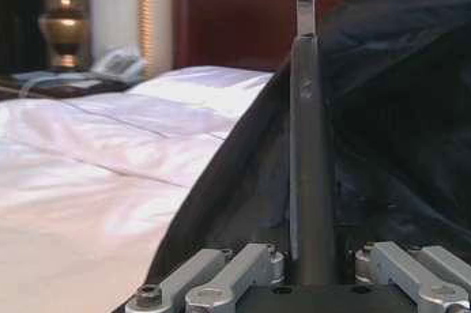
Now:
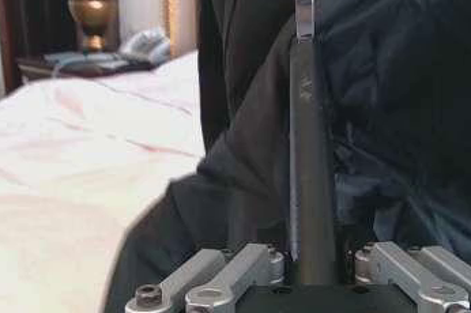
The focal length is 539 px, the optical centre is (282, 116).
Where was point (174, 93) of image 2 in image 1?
[149, 115]
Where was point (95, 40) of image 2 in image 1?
[67, 58]
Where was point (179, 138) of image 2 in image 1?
[153, 163]
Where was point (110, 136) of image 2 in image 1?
[80, 160]
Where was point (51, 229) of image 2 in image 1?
[12, 263]
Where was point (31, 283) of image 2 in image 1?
out of view
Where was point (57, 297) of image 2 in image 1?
out of view
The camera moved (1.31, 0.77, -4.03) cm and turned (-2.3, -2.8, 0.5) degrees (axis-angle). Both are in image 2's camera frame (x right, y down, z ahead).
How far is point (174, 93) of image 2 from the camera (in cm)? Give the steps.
In image 1: (149, 115)
Lens distortion: small
With the camera's turn undone = (149, 115) rotated by (2.3, 2.8, -0.5) degrees = (176, 95)
Disparity in x = 176 - 174 = 2 px, too small to triangulate
Estimated depth ≈ 152.7 cm
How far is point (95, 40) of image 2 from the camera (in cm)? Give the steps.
In image 1: (67, 58)
Lens distortion: small
With the camera's turn undone = (67, 58) rotated by (2.3, 2.8, -0.5) degrees = (95, 39)
Disparity in y = 39 - 40 = -1 px, too small to triangulate
Estimated depth ≈ 256.8 cm
